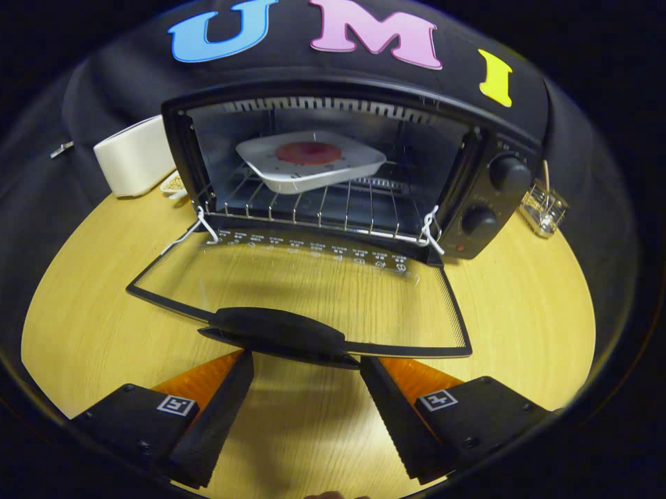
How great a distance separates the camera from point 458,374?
15.7 centimetres

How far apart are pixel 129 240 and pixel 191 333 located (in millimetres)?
214

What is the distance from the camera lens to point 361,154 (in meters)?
0.26

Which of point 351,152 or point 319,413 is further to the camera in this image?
point 351,152

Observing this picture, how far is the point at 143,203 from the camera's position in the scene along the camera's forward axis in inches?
11.75

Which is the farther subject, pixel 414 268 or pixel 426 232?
pixel 414 268

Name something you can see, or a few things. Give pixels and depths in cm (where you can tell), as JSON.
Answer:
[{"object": "round wooden table", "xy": [523, 312]}, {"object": "white box-shaped appliance", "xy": [135, 163], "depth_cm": 25.5}, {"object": "small dish", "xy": [174, 184], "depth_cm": 31.3}, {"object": "wire rack", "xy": [309, 205]}, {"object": "clear small container", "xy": [543, 206]}, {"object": "black toaster oven", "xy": [493, 150]}]

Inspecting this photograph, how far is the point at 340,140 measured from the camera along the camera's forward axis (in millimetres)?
282

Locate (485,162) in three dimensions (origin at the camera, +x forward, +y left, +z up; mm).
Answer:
(142, -127, 82)

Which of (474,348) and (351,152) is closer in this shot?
(474,348)

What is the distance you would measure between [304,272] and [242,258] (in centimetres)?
7.0

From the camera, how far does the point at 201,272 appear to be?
213 millimetres

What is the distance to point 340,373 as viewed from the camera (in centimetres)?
15.9

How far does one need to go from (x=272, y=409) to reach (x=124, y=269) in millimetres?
264

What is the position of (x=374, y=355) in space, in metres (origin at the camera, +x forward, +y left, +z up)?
(0.131, -0.029, -0.078)

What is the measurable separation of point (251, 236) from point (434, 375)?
0.22 meters

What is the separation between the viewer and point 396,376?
0.10 metres

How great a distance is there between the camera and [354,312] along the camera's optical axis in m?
0.20
